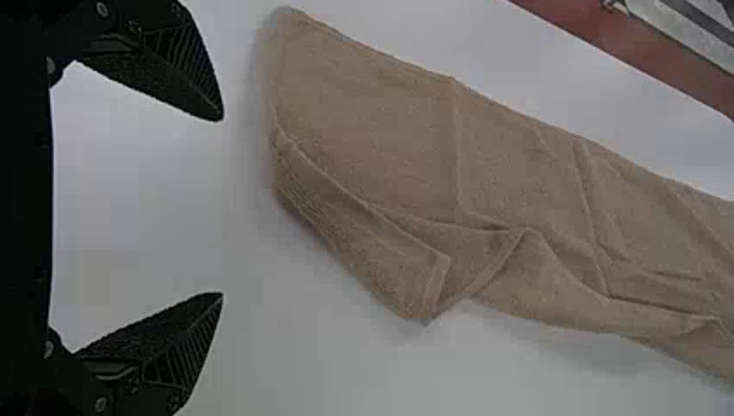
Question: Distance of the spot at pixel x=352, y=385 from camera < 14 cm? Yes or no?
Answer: No.

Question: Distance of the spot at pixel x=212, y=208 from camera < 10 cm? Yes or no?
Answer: No.

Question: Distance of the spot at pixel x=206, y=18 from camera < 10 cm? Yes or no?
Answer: No.

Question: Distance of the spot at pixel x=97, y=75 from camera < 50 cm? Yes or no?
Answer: Yes.

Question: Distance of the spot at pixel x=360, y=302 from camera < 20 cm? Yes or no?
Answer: No.

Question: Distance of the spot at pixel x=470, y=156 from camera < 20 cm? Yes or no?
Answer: No.

